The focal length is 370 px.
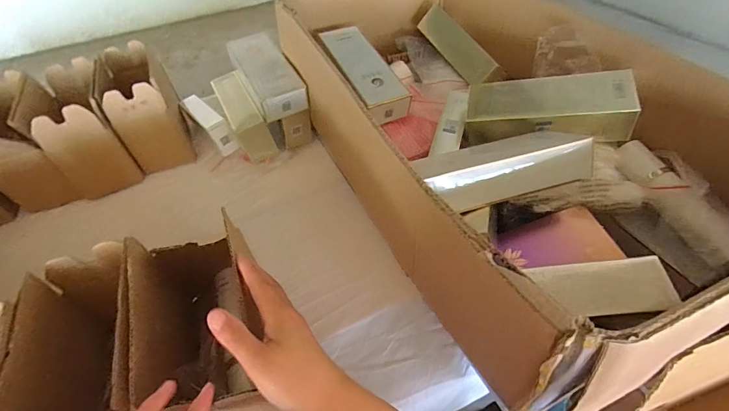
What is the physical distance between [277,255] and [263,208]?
113 millimetres

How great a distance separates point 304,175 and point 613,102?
48.2 centimetres

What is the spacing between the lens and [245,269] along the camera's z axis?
34.1cm

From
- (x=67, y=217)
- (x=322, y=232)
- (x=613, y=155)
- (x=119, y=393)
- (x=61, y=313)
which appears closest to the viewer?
(x=119, y=393)

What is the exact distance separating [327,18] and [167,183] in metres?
0.45

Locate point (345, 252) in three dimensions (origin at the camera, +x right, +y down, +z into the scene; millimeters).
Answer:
(-28, 72, 561)

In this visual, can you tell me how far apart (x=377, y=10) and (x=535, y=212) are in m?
0.56

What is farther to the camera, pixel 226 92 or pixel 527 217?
pixel 226 92

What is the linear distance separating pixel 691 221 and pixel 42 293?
70.1 centimetres

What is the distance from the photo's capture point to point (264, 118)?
24.92 inches

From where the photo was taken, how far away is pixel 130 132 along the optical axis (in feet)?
2.12

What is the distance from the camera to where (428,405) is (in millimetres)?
432

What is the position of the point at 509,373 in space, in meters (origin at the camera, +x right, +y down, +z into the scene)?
(0.131, 0.152, 0.332)

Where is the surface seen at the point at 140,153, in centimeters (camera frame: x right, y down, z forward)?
(-41.5, -9.7, 68.2)

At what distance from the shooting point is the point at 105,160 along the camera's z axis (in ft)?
2.14

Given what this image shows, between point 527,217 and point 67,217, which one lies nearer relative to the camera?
point 527,217

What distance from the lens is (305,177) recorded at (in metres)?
0.68

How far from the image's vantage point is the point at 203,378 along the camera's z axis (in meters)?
0.36

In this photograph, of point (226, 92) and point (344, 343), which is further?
point (226, 92)

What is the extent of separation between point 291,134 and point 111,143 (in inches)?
12.17

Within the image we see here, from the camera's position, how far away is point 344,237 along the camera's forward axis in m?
0.58

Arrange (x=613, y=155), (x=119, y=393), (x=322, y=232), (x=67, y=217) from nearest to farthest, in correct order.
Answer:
(x=119, y=393)
(x=613, y=155)
(x=322, y=232)
(x=67, y=217)

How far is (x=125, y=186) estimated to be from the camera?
2.314 feet
